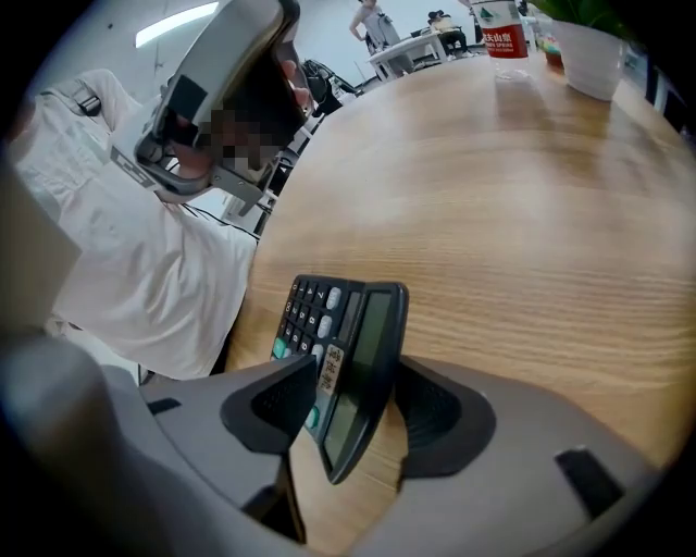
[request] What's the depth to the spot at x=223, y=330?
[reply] 34.6 cm
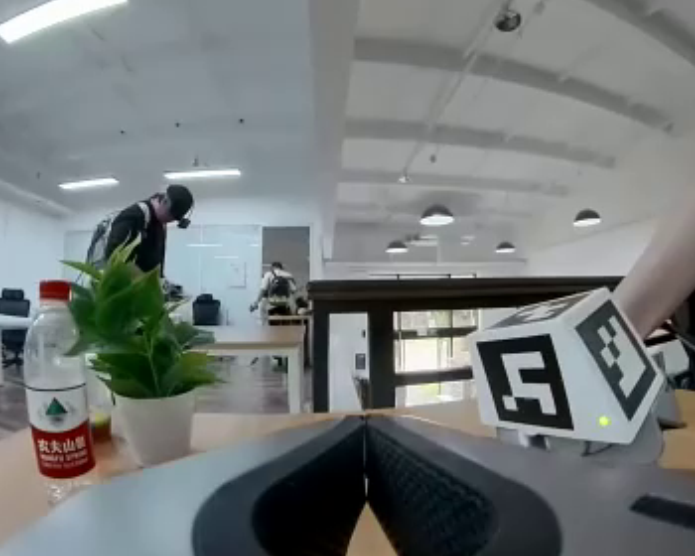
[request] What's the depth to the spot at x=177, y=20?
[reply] 234.4 cm
